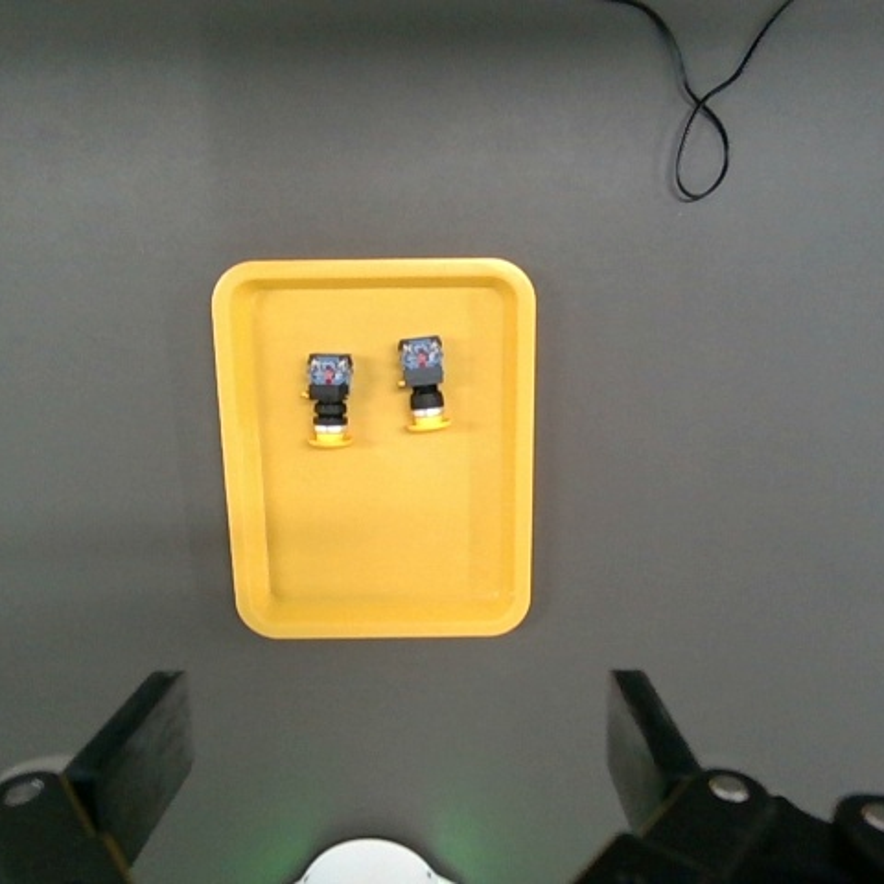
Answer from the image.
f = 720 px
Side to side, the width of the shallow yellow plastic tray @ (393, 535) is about ten inches.
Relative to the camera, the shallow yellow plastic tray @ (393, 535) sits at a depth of twenty-six inches.
